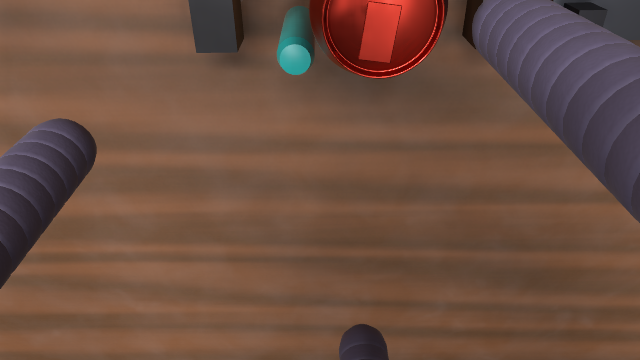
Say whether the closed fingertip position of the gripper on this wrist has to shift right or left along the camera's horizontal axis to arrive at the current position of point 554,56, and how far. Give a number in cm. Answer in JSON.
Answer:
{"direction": "right", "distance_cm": 4.0}

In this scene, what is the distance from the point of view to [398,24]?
19.6 cm

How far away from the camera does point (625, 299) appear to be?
1.469 ft

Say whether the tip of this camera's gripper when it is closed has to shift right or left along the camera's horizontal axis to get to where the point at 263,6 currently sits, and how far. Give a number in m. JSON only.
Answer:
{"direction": "left", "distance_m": 0.033}

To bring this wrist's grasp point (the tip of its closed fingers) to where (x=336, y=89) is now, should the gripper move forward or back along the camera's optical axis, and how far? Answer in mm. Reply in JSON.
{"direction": "forward", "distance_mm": 194}

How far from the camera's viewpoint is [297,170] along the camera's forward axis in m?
0.37

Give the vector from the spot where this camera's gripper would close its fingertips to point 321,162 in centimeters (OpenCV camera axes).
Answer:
(0.4, -1.5, 22.5)

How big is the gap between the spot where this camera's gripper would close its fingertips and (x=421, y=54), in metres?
0.09

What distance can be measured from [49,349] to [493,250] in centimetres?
44.2

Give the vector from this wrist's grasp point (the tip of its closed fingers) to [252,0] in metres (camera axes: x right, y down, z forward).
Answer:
(-0.040, -0.115, 0.161)

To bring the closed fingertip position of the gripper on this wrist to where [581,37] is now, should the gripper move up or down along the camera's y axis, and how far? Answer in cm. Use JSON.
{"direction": "up", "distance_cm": 2.3}

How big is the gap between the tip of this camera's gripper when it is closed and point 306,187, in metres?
0.24

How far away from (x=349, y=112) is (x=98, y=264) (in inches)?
10.25

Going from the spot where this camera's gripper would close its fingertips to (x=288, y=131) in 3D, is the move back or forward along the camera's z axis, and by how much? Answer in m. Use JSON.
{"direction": "forward", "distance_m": 0.211}

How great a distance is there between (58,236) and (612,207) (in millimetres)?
462

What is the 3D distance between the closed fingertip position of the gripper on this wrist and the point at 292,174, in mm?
232

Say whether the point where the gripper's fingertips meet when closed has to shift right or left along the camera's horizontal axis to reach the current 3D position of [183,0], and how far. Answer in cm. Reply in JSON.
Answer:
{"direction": "left", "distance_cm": 8.3}

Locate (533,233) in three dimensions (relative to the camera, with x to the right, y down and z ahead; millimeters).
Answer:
(181, 45, 405)

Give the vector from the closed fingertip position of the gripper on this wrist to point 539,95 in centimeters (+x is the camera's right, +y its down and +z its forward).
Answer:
(3.8, -1.5, -6.4)

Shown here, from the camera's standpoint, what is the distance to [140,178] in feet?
1.22
